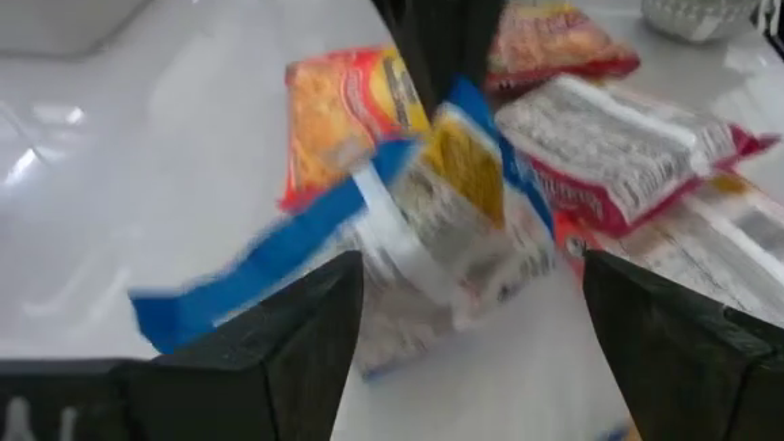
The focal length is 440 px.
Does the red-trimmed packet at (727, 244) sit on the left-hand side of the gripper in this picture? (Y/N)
N
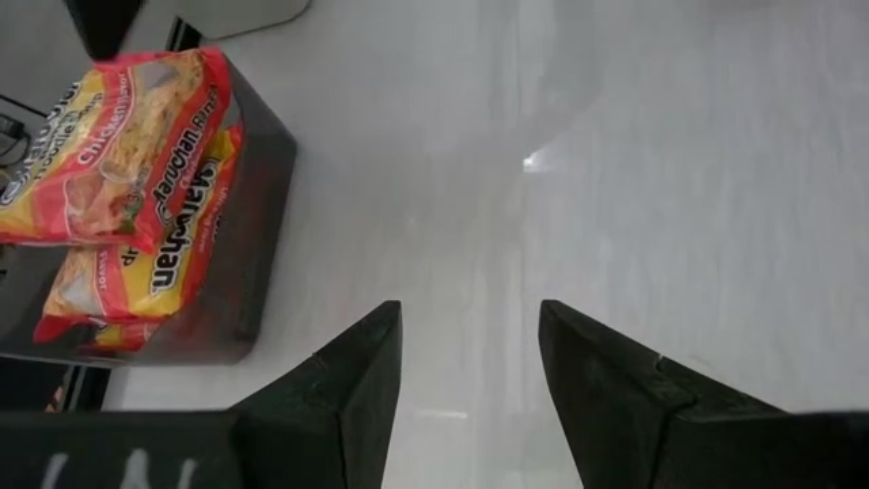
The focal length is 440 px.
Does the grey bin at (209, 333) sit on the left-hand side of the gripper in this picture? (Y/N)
Y
